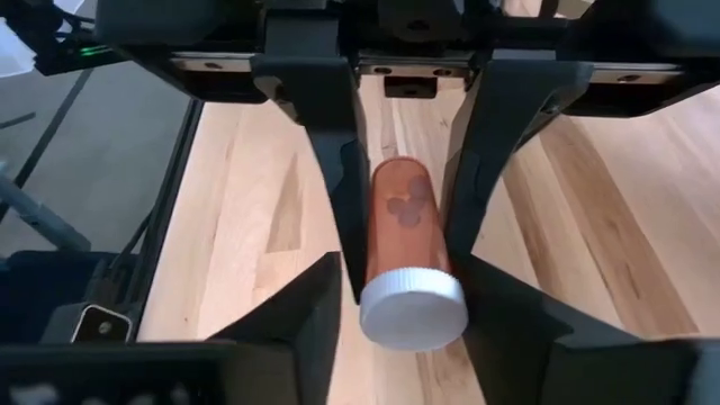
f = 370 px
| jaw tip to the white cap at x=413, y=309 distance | 2.3 cm |
